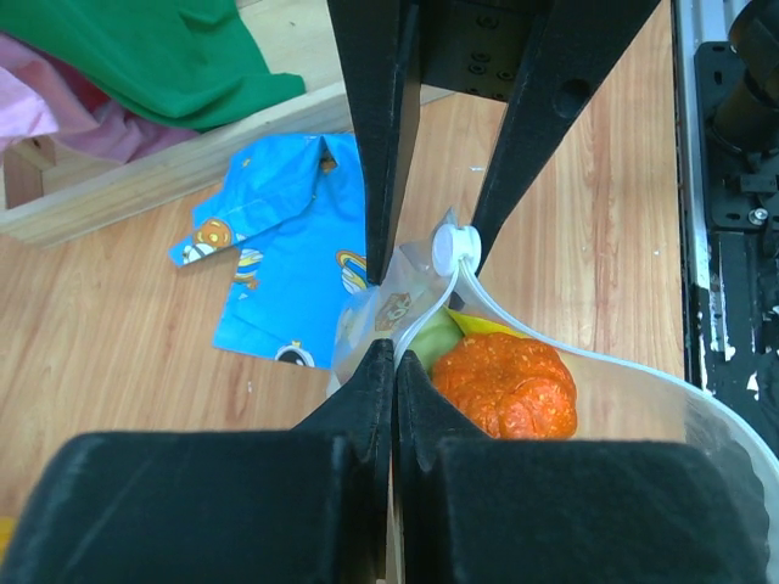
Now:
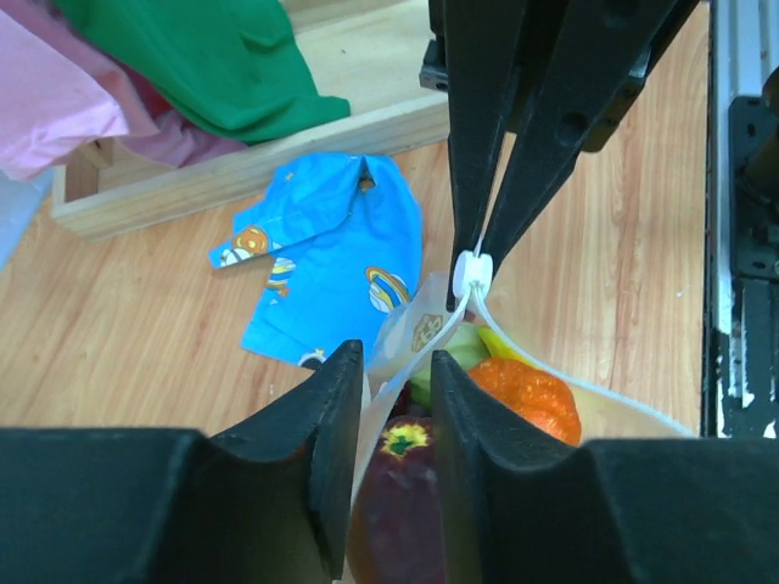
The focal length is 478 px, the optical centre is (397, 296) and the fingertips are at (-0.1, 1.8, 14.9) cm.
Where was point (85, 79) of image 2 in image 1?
[2, 74]
